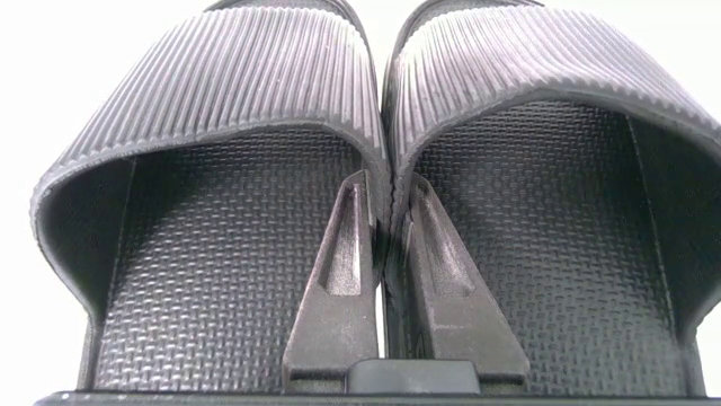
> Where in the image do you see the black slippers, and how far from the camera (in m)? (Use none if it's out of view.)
(225, 226), 0.13 metres
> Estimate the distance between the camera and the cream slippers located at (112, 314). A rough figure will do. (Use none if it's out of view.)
none
